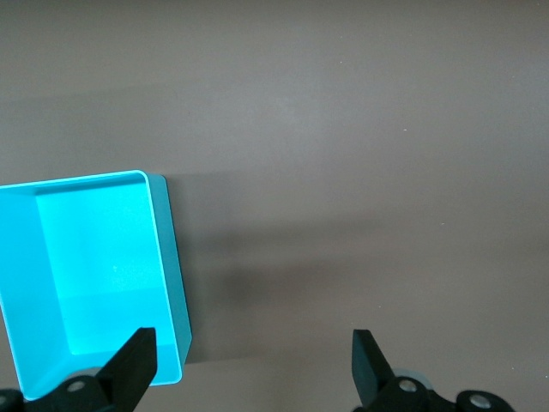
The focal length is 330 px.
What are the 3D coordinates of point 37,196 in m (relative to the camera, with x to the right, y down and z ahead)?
(-0.403, -0.023, 0.553)

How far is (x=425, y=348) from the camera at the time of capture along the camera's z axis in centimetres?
60.3

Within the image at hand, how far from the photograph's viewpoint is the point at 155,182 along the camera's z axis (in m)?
0.49

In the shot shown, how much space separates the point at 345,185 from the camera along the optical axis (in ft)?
1.83

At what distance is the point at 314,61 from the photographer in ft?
1.74

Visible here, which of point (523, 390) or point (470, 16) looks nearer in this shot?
point (470, 16)

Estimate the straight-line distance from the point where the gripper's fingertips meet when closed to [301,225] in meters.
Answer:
0.41

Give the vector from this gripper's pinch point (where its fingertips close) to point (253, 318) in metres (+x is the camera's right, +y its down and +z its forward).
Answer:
(-0.032, 0.132, 0.427)

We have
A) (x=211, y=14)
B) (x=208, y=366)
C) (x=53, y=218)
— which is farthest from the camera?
(x=208, y=366)

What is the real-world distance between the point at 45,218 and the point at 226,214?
30.7cm

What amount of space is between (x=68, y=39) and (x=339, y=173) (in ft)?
1.58

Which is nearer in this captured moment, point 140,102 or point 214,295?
point 140,102

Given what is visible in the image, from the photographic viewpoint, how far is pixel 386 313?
23.33 inches

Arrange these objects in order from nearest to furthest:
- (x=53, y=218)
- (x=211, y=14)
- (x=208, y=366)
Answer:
(x=211, y=14) → (x=53, y=218) → (x=208, y=366)

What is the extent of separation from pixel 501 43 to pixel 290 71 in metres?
0.34

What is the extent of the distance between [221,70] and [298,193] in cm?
23.3

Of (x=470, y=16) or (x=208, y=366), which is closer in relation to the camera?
(x=470, y=16)

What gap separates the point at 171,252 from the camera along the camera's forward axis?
21.02 inches

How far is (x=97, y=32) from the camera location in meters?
0.52

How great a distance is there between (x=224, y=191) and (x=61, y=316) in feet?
1.21

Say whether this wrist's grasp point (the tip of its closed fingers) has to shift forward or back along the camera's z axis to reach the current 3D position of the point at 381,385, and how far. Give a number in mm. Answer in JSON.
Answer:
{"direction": "back", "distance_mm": 52}

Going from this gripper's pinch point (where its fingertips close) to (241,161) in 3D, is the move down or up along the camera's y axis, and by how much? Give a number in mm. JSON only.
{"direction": "up", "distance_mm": 142}

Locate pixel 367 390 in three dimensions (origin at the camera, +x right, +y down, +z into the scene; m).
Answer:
(0.034, 0.068, 0.124)

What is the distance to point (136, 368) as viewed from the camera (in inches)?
5.09

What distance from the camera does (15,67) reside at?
52.6cm

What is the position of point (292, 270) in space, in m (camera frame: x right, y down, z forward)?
(0.027, 0.106, 0.579)

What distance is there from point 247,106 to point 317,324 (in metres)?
0.40
